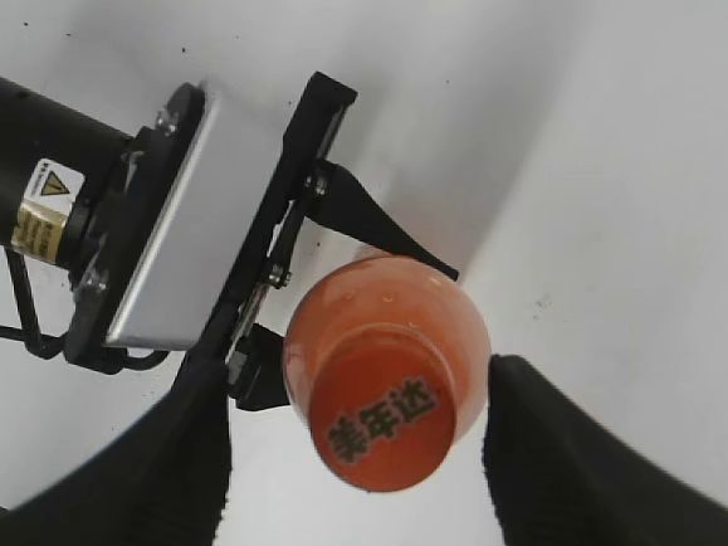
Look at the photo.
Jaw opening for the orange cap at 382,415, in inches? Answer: Looks like 1.1 inches.
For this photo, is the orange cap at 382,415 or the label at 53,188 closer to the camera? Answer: The orange cap is the nearer one.
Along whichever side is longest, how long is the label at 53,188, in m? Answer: It's 0.034 metres long.
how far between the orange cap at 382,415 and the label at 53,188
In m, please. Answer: Estimated: 0.151 metres.
